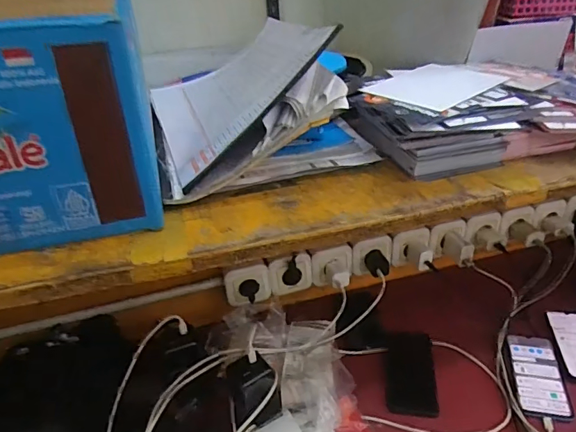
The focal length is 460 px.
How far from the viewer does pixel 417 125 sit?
0.44m

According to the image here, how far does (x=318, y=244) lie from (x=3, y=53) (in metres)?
0.28

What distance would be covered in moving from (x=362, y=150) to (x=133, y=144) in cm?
25.8

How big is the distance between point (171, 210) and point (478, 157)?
0.33 m

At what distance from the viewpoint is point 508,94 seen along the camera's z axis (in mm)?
497

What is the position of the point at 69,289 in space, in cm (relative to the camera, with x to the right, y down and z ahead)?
(-16.9, 5.7, 35.9)

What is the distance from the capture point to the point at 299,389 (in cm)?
65.2

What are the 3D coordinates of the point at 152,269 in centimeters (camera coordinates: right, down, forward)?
(-10.9, 4.3, 37.1)

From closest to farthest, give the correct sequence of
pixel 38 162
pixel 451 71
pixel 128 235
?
1. pixel 38 162
2. pixel 128 235
3. pixel 451 71

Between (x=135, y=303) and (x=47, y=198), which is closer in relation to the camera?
(x=47, y=198)

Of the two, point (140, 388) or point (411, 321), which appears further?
point (411, 321)

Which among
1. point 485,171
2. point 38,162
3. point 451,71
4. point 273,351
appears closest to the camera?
point 38,162

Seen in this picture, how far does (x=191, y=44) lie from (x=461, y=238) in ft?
2.01

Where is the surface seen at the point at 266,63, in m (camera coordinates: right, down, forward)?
(-0.025, -0.178, 0.539)

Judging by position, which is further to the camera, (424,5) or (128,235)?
(424,5)

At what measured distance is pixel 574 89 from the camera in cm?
54.5

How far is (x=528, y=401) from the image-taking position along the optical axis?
720mm

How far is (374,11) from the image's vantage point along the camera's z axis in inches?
23.65

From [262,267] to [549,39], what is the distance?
1.892ft

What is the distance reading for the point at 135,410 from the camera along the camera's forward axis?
635 mm

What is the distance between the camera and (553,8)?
0.66 meters

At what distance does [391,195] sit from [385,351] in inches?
17.66

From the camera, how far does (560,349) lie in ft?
2.66
